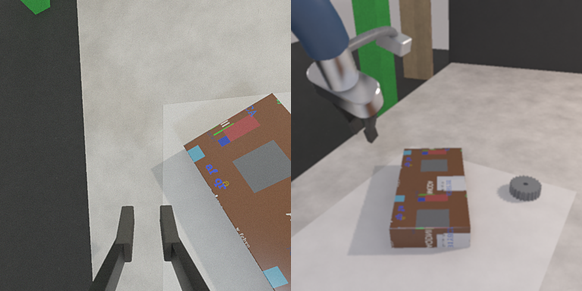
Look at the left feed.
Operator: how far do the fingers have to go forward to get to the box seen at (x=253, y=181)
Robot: 3.1 centimeters.
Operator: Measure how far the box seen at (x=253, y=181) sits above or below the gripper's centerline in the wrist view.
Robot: Up: 1.2 centimeters.
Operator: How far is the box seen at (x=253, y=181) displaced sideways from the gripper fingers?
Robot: Right: 11.3 centimeters.
